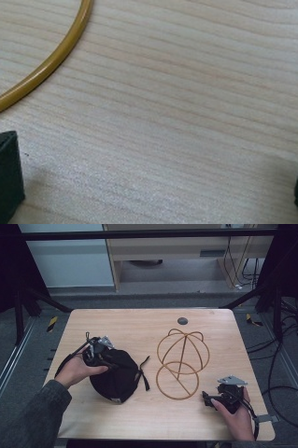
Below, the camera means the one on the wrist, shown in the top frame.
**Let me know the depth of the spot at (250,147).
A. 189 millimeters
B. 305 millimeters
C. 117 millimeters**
C

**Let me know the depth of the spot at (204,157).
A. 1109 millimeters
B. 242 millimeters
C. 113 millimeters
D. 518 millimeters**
C

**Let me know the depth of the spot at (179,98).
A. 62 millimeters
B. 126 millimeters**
B

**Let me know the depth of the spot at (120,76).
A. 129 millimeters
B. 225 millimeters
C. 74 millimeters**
A

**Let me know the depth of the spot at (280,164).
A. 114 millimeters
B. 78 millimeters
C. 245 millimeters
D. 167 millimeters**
A

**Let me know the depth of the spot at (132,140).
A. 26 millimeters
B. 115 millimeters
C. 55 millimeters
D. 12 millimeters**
B

